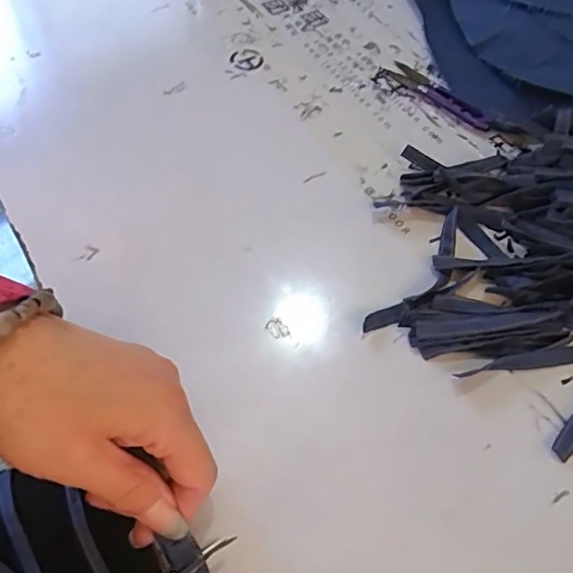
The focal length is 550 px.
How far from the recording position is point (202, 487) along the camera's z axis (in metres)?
0.252

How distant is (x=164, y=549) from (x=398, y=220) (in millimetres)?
246

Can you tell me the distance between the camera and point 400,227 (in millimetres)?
379

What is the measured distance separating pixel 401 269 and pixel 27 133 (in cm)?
29.3

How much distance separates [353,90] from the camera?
45.4 centimetres

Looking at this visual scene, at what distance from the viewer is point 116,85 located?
1.485 feet

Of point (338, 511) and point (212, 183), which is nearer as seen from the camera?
point (338, 511)

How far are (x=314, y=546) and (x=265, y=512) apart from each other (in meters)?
0.028

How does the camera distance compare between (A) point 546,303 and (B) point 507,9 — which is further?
(B) point 507,9

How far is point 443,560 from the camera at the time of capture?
0.264 m

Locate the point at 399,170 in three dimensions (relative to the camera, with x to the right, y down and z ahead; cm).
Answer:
(8.3, -8.6, 40.2)

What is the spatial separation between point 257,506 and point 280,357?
0.270 ft

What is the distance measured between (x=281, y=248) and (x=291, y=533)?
6.99 inches

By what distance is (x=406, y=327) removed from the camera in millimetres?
330

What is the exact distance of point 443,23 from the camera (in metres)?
0.503

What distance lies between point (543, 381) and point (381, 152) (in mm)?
199

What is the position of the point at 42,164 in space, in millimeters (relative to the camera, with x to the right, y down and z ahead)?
(-175, -88, 397)

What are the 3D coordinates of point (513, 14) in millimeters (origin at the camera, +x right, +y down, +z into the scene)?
(198, -236, 468)

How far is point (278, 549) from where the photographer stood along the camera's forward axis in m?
0.265

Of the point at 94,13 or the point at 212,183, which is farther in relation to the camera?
the point at 94,13

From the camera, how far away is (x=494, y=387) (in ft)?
1.030

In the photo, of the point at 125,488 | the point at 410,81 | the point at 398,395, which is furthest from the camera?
the point at 410,81

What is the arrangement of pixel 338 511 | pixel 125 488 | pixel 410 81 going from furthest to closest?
pixel 410 81 → pixel 338 511 → pixel 125 488
